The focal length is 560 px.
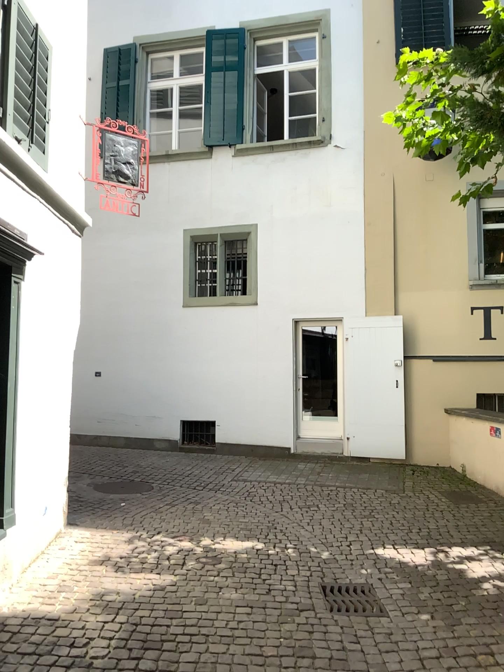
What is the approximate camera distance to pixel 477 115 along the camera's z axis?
3.97m

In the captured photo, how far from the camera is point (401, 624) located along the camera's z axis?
11.2 feet

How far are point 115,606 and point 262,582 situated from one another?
3.46ft

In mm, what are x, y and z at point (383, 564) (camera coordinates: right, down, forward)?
(1024, 1812, 4402)

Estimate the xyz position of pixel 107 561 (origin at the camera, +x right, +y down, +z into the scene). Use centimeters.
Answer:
(-110, 172, 423)

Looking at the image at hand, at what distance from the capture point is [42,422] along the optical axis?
438cm

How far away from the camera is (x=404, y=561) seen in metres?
4.45

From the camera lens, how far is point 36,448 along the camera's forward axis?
4336 mm

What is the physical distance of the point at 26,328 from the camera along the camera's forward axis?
422 centimetres

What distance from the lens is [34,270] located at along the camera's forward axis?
4230mm

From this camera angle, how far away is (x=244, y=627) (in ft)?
10.9

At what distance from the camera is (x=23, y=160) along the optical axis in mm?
4016

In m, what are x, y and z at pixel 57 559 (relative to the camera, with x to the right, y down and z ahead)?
(-1.47, 1.70, 4.22)

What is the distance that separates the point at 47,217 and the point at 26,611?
2818 millimetres
